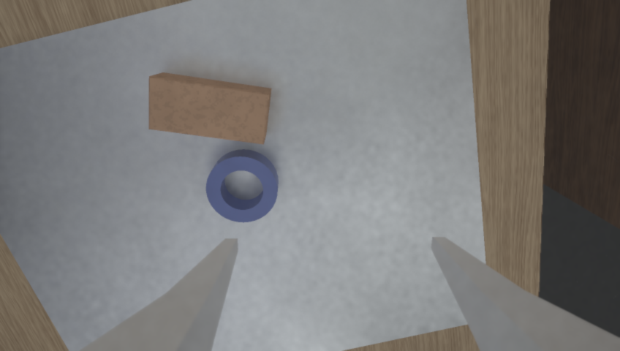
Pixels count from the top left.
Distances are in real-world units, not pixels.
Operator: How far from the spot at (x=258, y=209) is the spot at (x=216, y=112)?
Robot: 8.1 cm
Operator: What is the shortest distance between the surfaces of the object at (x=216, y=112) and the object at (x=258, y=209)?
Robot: 1.4 cm
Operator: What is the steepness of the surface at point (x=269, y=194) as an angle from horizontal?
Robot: 0 degrees
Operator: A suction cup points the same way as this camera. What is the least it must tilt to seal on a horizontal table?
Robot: 20 degrees
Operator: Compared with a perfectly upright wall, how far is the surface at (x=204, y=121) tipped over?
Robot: 90 degrees
